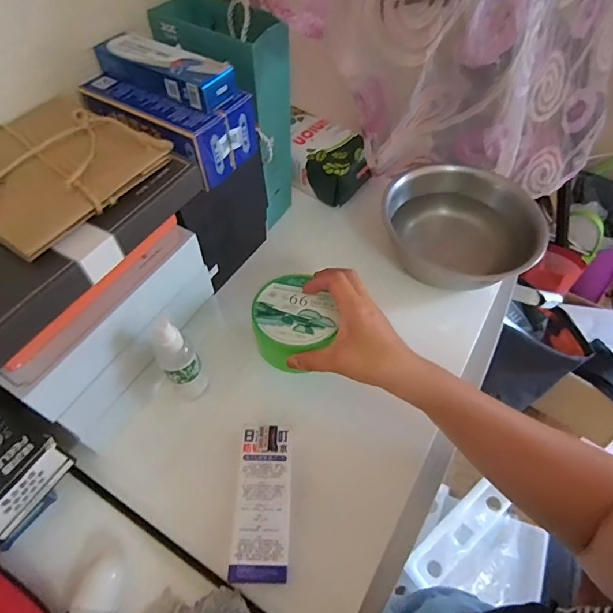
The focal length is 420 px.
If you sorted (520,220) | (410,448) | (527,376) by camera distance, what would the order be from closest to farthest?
1. (410,448)
2. (520,220)
3. (527,376)

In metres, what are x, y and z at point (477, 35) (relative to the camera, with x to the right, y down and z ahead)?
(0.166, -0.264, 0.411)

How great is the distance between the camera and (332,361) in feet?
1.314

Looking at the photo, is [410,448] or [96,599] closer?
[96,599]

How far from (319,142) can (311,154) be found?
26mm

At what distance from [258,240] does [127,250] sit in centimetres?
26.3

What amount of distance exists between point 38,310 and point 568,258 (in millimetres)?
1271

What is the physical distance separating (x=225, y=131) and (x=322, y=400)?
0.304 metres

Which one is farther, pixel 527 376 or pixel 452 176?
pixel 527 376

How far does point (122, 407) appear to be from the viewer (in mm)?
430

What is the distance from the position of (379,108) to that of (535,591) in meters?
1.074

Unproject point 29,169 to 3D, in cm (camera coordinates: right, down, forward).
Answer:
(-21.5, -10.6, 32.7)

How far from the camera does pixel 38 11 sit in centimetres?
37.0

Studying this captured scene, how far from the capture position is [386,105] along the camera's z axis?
473 millimetres

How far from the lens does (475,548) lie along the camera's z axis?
98.3 cm

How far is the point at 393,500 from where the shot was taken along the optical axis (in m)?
0.448

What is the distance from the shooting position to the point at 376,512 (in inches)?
17.41

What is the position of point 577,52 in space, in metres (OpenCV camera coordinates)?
(0.427, -0.400, 0.664)

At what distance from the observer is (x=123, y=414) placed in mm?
431

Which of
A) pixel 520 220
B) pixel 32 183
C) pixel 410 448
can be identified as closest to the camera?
pixel 32 183

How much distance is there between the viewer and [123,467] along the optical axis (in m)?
0.424

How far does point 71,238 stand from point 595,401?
131.7 cm

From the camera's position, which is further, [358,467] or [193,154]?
[358,467]
